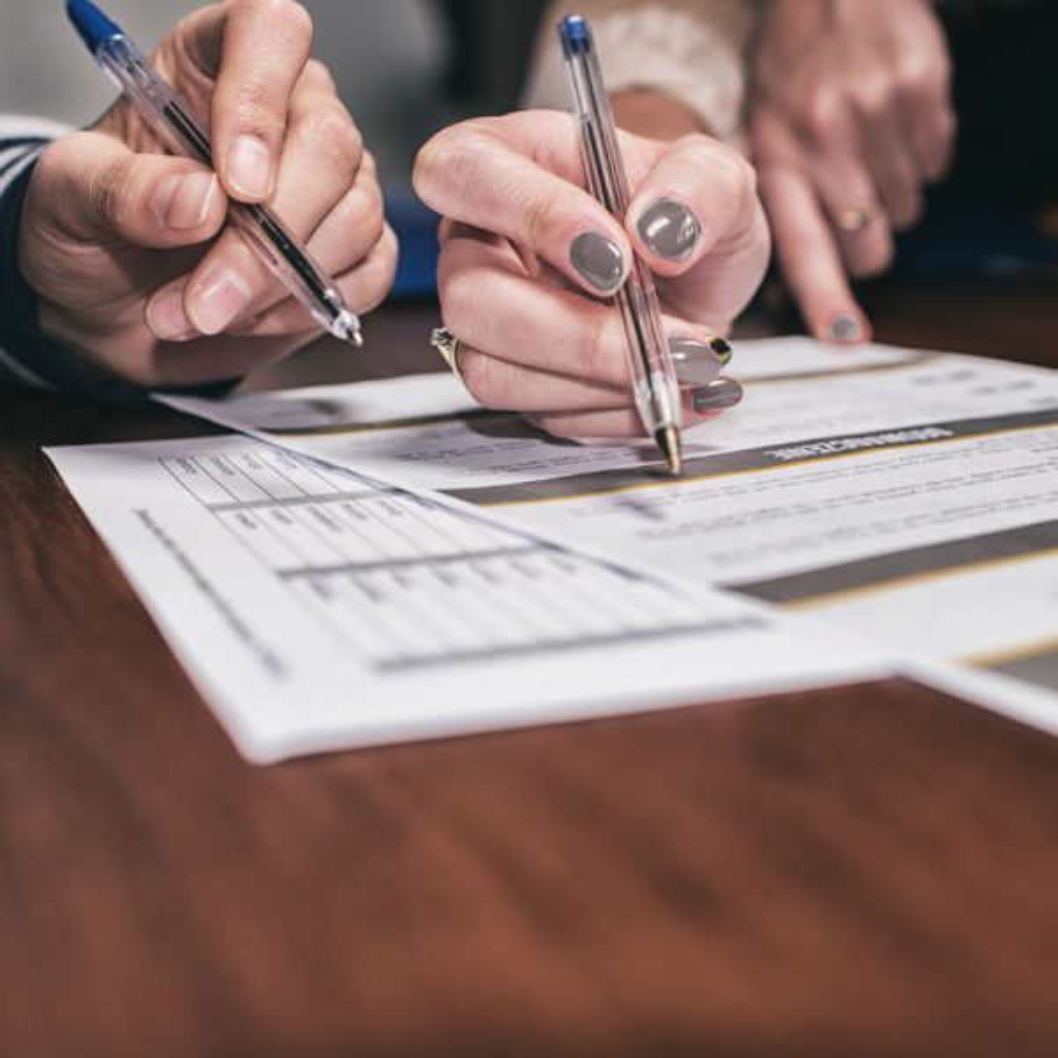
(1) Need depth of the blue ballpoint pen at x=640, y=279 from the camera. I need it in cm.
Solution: 55.6 centimetres
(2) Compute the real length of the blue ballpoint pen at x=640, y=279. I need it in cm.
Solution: 13.5 centimetres
